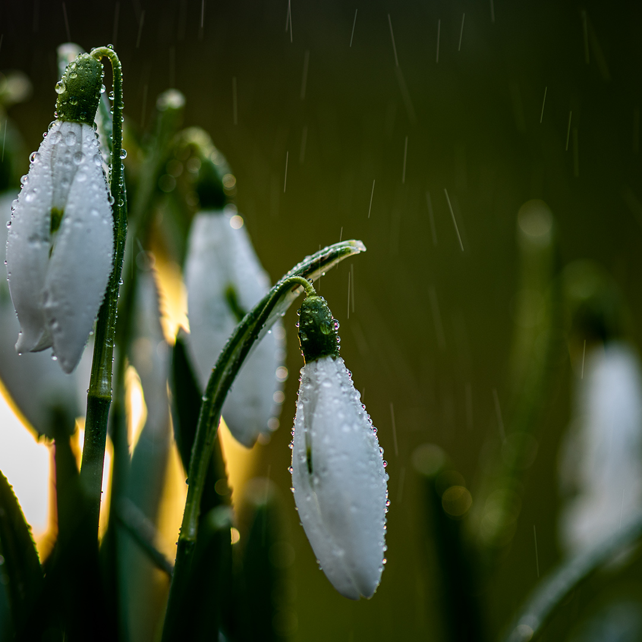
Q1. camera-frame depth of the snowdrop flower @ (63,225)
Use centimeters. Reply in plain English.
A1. It's roughly 8.9 cm from the lens.

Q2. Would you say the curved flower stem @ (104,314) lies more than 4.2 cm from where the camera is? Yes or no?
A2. yes

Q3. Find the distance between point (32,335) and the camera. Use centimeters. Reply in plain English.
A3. Close to 8.9 cm.

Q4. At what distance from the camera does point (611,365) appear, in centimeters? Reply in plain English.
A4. Its depth is about 15.1 cm.

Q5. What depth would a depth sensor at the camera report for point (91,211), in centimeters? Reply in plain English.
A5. It's about 9.0 cm away.

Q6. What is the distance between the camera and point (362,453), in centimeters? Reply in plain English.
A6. Roughly 9.2 cm.

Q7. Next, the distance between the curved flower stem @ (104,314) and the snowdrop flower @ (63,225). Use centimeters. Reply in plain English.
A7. About 0.9 cm.

